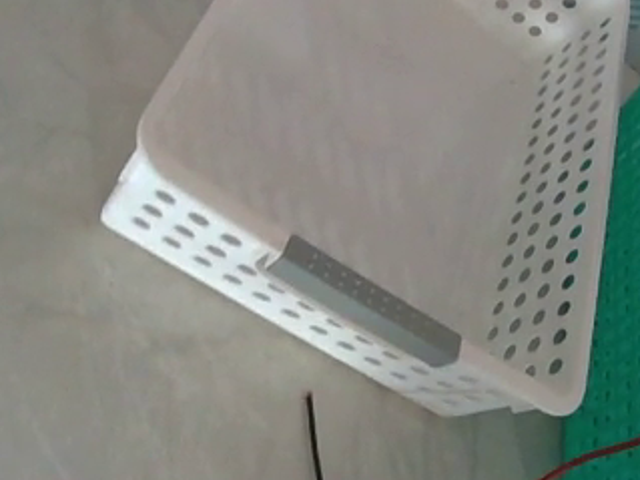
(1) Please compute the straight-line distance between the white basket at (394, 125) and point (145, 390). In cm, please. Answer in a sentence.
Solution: My estimate is 20.2 cm.
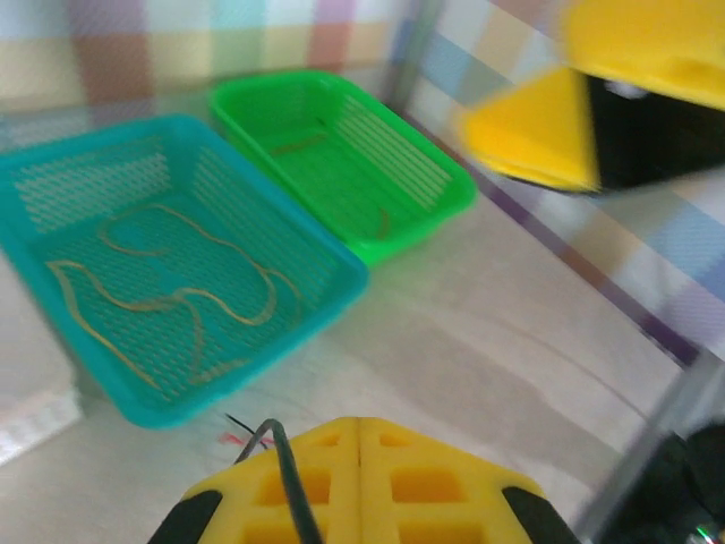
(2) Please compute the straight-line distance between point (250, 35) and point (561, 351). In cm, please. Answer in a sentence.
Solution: My estimate is 63.6 cm.
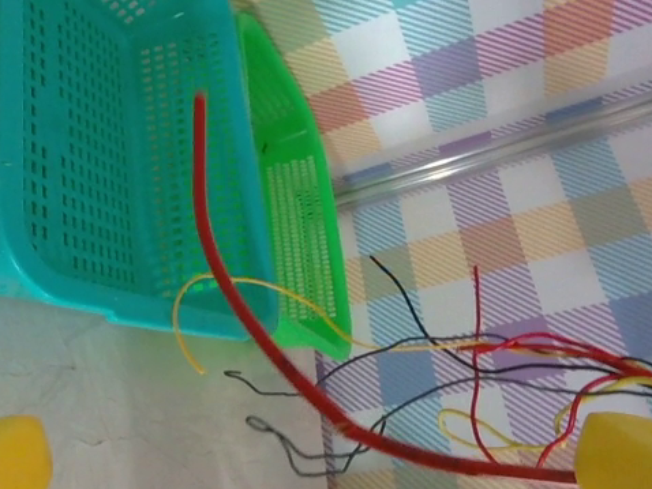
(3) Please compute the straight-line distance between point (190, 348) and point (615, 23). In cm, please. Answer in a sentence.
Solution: My estimate is 69.0 cm.
